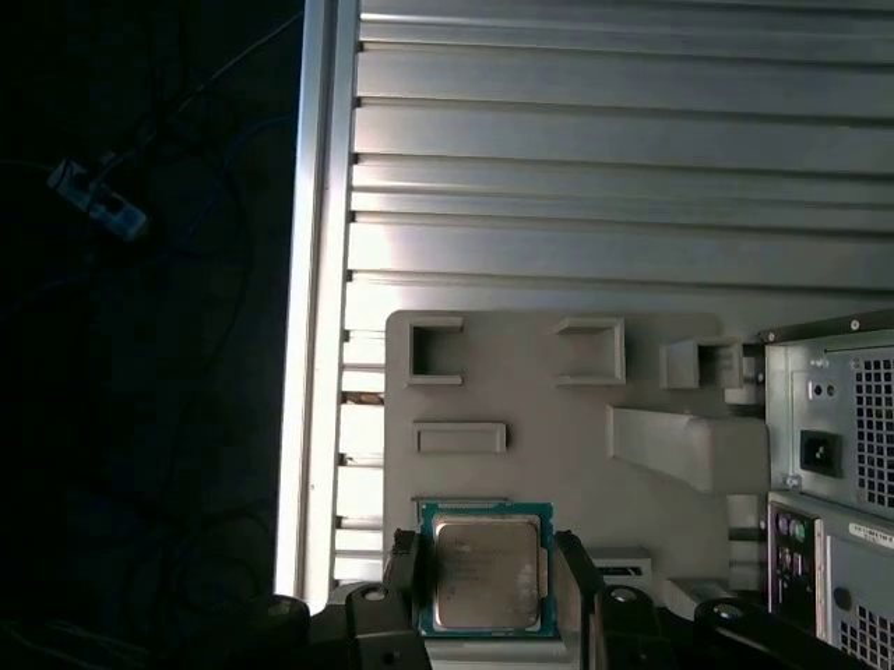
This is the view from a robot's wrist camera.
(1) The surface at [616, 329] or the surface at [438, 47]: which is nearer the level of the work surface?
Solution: The surface at [438, 47].
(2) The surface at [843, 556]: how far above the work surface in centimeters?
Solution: 7.1 cm.
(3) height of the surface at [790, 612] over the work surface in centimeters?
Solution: 2.9 cm.
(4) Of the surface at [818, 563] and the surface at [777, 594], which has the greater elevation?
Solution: The surface at [818, 563].
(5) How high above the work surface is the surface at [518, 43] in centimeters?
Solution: 0.0 cm.
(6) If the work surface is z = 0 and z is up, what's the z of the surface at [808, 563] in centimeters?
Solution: 4.6 cm.
